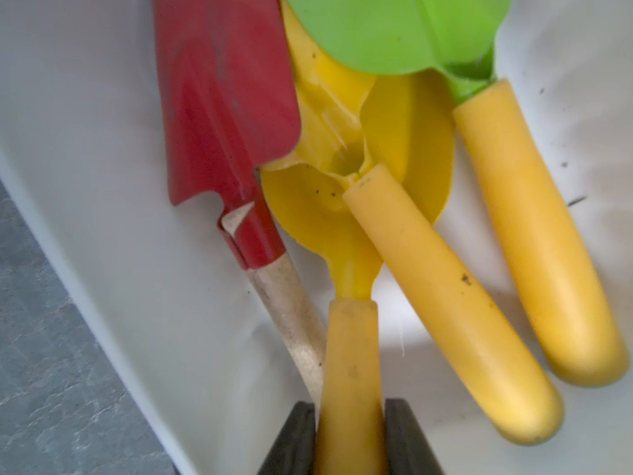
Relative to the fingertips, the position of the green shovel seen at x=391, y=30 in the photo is higher.
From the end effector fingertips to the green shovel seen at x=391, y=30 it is 11.1 centimetres.
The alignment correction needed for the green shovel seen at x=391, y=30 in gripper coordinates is 1.3 centimetres right and 10.1 centimetres up.
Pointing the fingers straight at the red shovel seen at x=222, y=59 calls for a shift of 3.9 centimetres left and 9.5 centimetres up.
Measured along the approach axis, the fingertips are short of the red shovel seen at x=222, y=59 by 4.8 centimetres.
